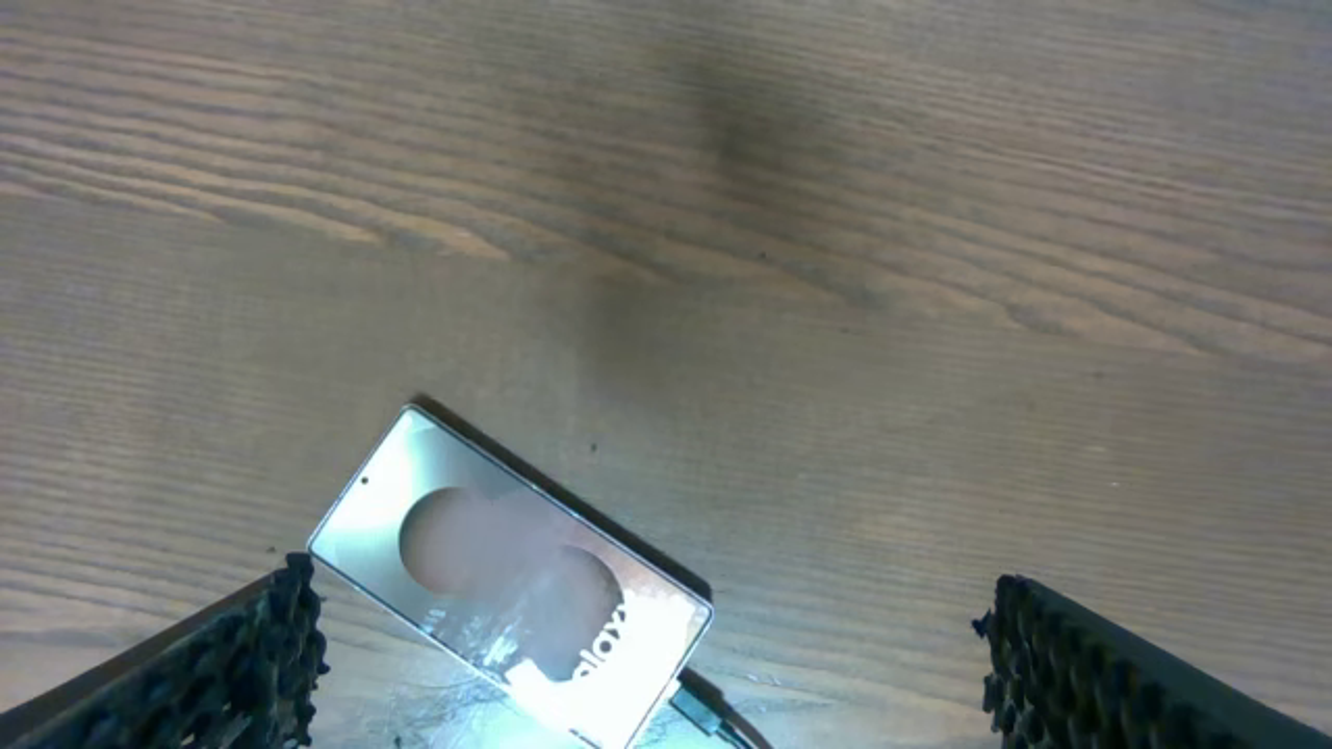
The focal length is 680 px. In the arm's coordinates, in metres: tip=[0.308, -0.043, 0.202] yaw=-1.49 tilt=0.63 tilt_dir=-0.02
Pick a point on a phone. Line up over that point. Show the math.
Phone: pixel (450, 537)
Going straight down, the gripper lands at: (634, 531)
Gap right in the picture ≈ -0.078 m
Gap up in the picture ≈ -0.003 m
Picture right, in the arm's axes = (cos(yaw), sin(yaw)) = (cos(-1.49), sin(-1.49)) = (0.081, -0.997)
Picture up, in the arm's axes = (-sin(yaw), cos(yaw)) = (0.997, 0.081)
Move = gap right × picture right + gap up × picture up = -0.078 × (0.081, -0.997) + (-0.003) × (0.997, 0.081) = (-0.009, 0.078) m
New position = tip + move = (0.308, -0.043) + (-0.009, 0.078) = (0.299, 0.035) m
Length of the move = √((-0.009)² + 0.078²) = 0.079 m
Lined up to begin with (within 0.02 m)? 0.079 ≥ 0.02, so no
